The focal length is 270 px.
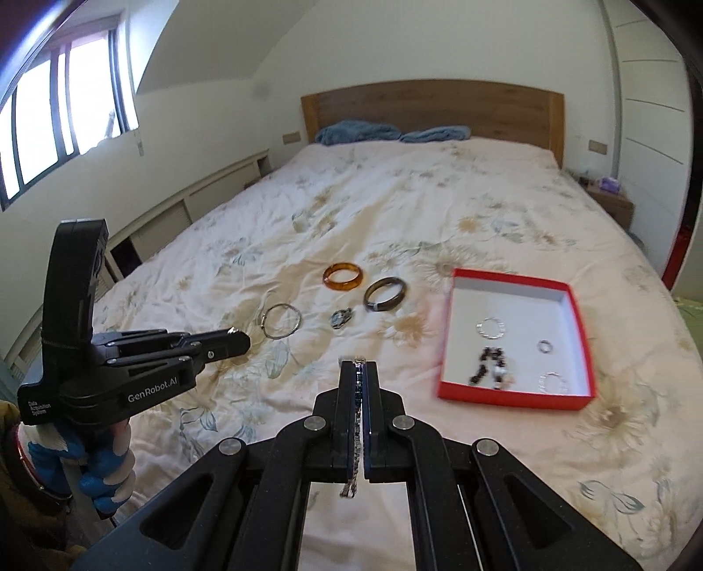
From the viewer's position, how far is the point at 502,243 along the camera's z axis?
1.674 feet

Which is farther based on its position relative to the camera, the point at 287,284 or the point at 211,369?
the point at 287,284

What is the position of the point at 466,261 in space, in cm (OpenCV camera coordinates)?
(20.4, -7.2, 47.6)

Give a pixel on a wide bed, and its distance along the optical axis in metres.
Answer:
(439,211), 0.671 metres

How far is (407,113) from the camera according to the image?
4.807 feet

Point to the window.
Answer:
(57, 110)

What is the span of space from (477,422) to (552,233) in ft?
1.737

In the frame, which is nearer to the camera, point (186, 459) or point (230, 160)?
point (186, 459)

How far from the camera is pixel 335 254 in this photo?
21.60 inches

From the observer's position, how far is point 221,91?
136.4cm

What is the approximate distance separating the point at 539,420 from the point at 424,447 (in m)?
0.275

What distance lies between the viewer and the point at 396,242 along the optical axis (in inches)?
22.10

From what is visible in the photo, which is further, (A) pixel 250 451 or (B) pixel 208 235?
(B) pixel 208 235

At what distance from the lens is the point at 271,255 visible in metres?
0.589

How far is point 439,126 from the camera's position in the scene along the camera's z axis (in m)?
1.451

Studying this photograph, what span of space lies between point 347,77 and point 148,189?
4.923 ft

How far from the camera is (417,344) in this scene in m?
0.365

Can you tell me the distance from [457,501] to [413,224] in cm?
63.0

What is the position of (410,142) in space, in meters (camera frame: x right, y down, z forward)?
(0.292, -0.867, 1.303)
